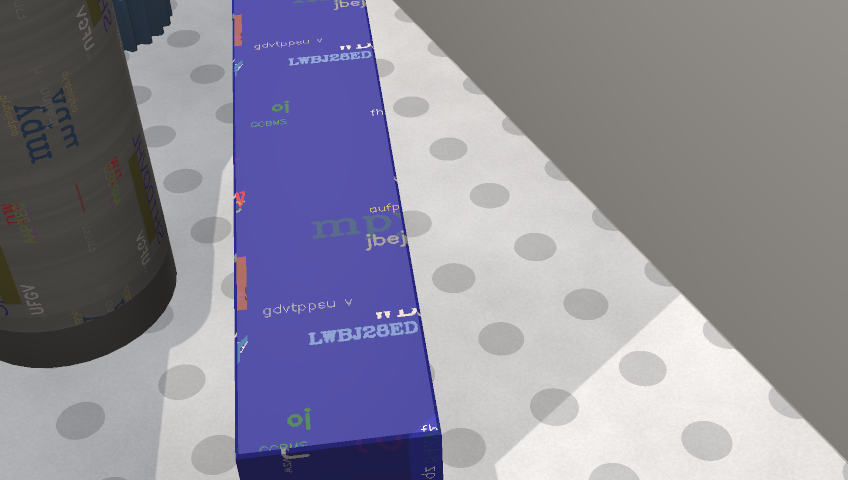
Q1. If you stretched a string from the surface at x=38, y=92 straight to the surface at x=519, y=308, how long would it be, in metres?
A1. 0.150 m

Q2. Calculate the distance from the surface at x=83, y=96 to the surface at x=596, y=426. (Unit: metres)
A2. 0.159 m

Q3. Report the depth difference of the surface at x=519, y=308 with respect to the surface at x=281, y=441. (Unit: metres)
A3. 0.085 m

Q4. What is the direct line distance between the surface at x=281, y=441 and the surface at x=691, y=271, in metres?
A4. 0.603 m

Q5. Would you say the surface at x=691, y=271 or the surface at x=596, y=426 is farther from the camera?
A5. the surface at x=691, y=271

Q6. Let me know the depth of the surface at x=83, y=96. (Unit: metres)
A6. 0.290 m

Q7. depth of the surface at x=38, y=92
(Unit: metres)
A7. 0.279 m

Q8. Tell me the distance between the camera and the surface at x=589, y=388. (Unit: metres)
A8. 0.323 m

